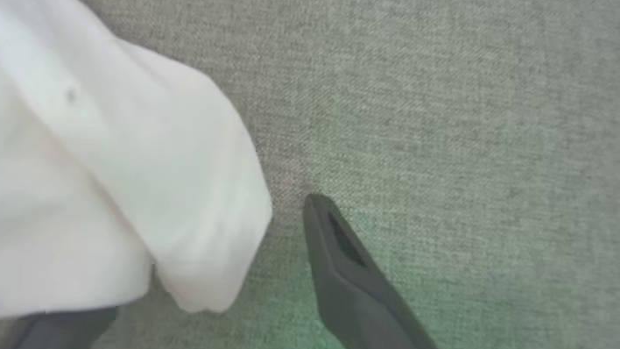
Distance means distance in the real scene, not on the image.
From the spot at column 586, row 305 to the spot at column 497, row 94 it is 5.8 centimeters.
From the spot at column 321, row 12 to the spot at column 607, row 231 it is 9.6 centimeters.
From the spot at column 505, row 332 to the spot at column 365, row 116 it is 6.3 centimeters.
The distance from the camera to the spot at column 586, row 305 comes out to 13.0 centimeters.
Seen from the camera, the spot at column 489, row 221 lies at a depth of 12.7 centimeters.
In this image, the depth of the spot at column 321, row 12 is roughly 12.5 centimeters.
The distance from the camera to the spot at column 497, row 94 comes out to 13.4 centimeters.
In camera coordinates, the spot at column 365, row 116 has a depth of 12.3 centimeters.
